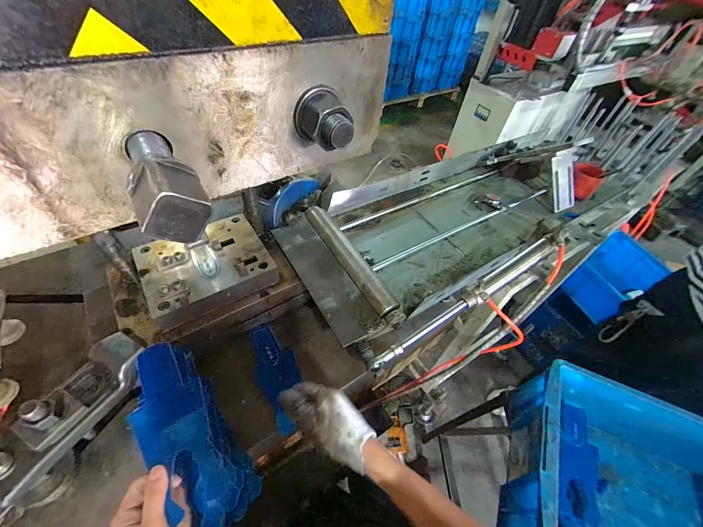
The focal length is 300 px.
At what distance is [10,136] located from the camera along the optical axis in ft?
0.518

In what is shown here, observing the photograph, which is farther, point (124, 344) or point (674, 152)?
point (674, 152)

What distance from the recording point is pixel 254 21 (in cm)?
18.6

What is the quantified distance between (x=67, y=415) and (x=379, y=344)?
45.2 cm

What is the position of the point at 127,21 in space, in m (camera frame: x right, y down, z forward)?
(-0.117, -0.127, 0.156)

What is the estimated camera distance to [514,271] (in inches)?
20.10

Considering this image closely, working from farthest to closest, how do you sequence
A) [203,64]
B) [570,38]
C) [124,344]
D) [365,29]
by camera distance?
[570,38] → [124,344] → [365,29] → [203,64]

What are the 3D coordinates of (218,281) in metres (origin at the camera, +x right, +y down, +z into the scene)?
(-0.218, 0.029, 0.489)

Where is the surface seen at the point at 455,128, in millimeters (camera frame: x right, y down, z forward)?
(601, -775, 1717)

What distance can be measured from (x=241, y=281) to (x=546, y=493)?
565mm

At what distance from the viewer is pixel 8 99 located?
5.86 inches

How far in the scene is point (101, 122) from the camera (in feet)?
0.575

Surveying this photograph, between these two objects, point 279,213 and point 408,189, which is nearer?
point 279,213

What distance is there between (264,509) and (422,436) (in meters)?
0.807

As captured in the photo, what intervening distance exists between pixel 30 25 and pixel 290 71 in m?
0.134

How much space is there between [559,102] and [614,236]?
31.28 inches

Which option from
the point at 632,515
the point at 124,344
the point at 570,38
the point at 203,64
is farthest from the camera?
the point at 570,38

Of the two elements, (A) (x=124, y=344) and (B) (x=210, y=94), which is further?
(A) (x=124, y=344)

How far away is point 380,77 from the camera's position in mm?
260

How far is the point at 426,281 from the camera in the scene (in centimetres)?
61.5

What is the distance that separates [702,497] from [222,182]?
38.62 inches

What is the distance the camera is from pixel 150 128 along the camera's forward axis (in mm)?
191

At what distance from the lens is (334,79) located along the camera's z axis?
0.237 metres
